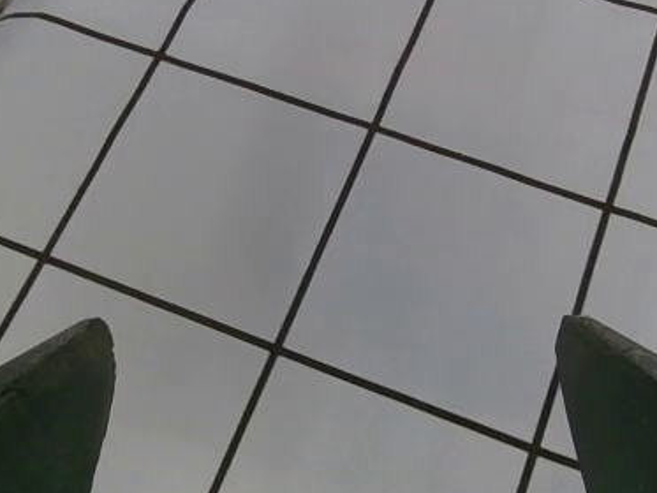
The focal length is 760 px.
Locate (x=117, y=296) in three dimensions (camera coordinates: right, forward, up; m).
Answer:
(-0.067, 0.240, -0.016)

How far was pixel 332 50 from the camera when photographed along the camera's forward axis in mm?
271

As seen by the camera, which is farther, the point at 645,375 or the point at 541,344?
the point at 541,344

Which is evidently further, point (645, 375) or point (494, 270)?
point (494, 270)

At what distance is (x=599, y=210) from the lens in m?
0.245

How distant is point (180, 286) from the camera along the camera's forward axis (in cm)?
24.1

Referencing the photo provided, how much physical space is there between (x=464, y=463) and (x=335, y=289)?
65 millimetres

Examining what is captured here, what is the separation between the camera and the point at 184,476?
0.219m

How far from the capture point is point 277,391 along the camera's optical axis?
8.96 inches

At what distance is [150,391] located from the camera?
22.9 cm

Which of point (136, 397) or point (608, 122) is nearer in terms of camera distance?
point (136, 397)

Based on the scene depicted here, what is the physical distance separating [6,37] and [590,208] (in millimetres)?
216

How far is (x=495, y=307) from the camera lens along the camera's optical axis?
0.769ft

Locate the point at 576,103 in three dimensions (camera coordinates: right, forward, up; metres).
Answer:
(0.086, 0.260, 0.050)

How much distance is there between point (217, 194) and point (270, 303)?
1.66 inches

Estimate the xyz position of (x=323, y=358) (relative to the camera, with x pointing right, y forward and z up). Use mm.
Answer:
(-1, 231, -34)

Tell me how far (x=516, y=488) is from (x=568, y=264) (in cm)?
7.1

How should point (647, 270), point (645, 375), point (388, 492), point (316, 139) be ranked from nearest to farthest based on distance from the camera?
1. point (645, 375)
2. point (388, 492)
3. point (647, 270)
4. point (316, 139)

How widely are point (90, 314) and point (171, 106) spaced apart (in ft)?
0.254

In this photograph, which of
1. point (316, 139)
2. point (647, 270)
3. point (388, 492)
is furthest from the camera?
point (316, 139)

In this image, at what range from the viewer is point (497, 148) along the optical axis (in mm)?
254

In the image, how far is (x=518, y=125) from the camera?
257mm

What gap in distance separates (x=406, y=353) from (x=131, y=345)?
0.084 metres
